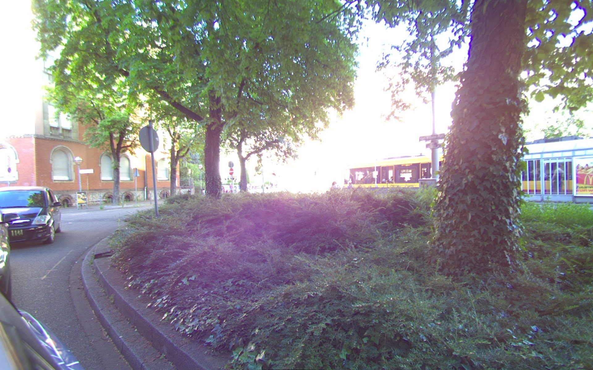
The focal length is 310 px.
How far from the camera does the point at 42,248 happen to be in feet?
26.4

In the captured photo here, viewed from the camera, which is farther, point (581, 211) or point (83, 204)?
point (83, 204)

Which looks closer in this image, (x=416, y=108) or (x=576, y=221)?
(x=576, y=221)

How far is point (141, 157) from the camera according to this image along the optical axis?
32278mm

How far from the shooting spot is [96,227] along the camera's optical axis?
12.3 meters

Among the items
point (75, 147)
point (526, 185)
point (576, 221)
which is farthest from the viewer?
point (75, 147)

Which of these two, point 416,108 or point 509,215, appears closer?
point 509,215

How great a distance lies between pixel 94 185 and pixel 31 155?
18.8 feet

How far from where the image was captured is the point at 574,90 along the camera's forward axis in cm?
314

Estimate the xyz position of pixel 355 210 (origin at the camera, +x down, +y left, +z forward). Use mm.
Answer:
(470, -1176, 5662)

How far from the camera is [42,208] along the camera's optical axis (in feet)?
27.9

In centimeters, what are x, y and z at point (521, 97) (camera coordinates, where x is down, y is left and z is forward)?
(-81, -222, 298)

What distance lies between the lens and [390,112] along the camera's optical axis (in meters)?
8.61

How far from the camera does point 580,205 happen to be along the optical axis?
4970 millimetres

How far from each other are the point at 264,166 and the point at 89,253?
17272 mm

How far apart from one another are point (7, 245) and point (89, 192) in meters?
21.9

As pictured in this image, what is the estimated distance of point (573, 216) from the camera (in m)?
4.99

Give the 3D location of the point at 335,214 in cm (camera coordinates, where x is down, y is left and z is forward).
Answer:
(50, -74, 517)

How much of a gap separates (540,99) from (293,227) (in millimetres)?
4048

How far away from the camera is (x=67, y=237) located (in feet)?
32.0

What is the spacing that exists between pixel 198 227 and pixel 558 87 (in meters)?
5.19

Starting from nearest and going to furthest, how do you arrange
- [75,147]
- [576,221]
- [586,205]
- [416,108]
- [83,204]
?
[576,221]
[586,205]
[416,108]
[83,204]
[75,147]

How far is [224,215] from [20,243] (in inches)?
251
